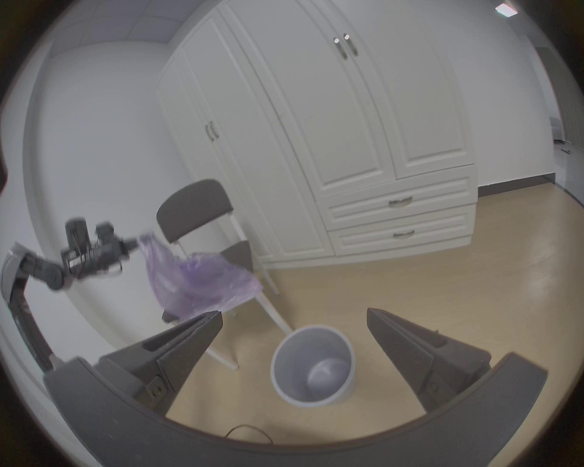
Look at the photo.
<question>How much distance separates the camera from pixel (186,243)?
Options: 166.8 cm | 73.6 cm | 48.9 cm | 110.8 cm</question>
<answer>110.8 cm</answer>
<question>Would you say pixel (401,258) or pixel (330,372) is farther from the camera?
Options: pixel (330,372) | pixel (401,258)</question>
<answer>pixel (401,258)</answer>
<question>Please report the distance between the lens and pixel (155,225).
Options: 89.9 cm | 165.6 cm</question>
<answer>89.9 cm</answer>
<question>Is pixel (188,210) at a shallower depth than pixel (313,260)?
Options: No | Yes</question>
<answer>Yes</answer>
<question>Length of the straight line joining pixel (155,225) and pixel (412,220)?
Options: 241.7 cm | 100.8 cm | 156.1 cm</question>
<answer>156.1 cm</answer>
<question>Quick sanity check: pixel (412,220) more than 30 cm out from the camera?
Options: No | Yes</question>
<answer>Yes</answer>
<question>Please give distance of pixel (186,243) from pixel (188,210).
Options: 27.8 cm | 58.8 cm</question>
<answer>58.8 cm</answer>
